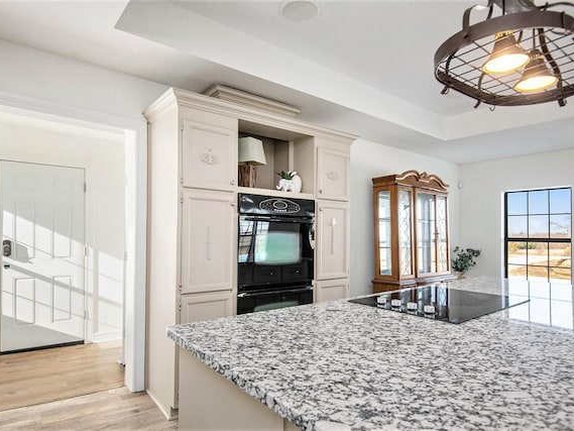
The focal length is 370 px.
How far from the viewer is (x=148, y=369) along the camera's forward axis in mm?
2773

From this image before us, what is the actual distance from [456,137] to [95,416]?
4.44 m

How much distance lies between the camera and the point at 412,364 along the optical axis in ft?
3.05

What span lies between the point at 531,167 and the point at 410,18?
3.84 m

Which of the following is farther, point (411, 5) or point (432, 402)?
point (411, 5)

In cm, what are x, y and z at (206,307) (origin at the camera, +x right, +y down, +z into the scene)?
(-55, 63, 252)

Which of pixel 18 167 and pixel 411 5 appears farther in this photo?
pixel 18 167

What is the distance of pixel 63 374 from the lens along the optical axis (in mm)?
3059

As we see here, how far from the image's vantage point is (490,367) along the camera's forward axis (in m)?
0.91

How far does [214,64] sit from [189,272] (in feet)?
4.67

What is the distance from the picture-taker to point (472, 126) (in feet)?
14.0

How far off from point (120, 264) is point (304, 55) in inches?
122

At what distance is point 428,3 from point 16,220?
414cm

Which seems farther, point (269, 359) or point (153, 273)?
point (153, 273)

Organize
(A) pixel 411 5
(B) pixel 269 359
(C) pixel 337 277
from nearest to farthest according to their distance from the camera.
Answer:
(B) pixel 269 359 → (A) pixel 411 5 → (C) pixel 337 277

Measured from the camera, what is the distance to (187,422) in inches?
47.5

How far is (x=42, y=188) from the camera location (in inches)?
152

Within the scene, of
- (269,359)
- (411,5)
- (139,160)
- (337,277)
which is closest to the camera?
(269,359)

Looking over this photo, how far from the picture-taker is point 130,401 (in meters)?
2.62

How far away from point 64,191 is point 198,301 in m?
2.50

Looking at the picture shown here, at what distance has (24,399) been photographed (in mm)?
2607

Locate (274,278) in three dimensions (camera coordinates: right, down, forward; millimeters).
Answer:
(-95, 489, 2879)

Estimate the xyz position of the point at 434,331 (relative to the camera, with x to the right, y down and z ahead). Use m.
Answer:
(0.50, 0.39, 1.25)
